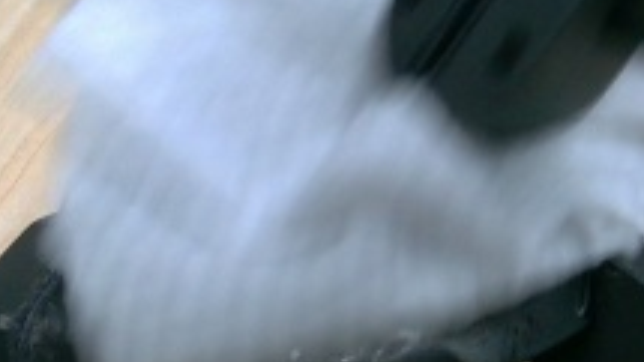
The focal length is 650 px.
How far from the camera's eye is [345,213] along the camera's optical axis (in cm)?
8.3

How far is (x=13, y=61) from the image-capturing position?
0.152 metres

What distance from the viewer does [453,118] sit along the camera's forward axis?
79mm

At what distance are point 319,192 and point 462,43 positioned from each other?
0.025 m

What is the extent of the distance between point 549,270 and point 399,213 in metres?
0.018

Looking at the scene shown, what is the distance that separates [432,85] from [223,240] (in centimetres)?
3.3

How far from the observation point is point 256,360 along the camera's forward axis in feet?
0.278

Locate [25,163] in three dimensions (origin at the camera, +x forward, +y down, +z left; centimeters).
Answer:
(13.6, -0.4, 6.5)

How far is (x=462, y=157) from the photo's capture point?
3.16 inches

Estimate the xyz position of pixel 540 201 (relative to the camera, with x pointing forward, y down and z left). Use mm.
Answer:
(88, 3, -28)

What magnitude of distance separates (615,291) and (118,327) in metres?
0.059

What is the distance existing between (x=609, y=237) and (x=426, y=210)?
0.021 meters

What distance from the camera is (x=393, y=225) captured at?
8.3 cm

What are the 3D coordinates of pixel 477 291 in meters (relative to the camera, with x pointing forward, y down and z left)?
(0.087, 0.015, -0.020)

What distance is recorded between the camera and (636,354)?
75mm

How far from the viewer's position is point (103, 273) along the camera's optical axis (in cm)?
7.8

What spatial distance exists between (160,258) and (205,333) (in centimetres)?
1.2

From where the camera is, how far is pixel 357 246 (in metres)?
0.083

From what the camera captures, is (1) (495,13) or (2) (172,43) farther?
(2) (172,43)
